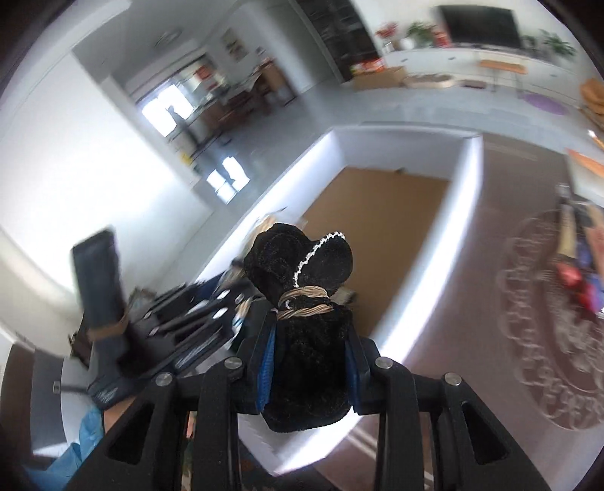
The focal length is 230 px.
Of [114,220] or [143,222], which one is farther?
[143,222]

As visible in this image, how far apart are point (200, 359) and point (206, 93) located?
5.24m

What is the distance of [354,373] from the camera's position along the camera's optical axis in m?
0.08

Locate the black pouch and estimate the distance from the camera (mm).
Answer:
(302, 302), 106 mm

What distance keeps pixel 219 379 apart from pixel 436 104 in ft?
7.51

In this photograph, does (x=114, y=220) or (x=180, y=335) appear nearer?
(x=180, y=335)

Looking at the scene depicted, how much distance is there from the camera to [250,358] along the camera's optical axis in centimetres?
8.2

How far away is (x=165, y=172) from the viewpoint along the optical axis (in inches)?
60.84

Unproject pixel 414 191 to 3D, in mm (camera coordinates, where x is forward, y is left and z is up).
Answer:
(361, -190, 119)

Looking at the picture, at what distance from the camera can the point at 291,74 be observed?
321.8cm

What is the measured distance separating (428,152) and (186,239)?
6.752ft

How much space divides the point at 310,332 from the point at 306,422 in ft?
0.14

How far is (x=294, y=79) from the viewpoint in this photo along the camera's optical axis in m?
3.30

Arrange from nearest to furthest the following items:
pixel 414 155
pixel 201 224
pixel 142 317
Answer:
pixel 142 317 < pixel 414 155 < pixel 201 224

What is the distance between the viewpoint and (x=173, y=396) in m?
0.06

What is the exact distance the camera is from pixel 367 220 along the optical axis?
0.38 metres

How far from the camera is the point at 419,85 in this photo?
1725 mm

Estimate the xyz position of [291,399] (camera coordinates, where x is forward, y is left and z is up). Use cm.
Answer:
(8.9, 0.6, -6.2)
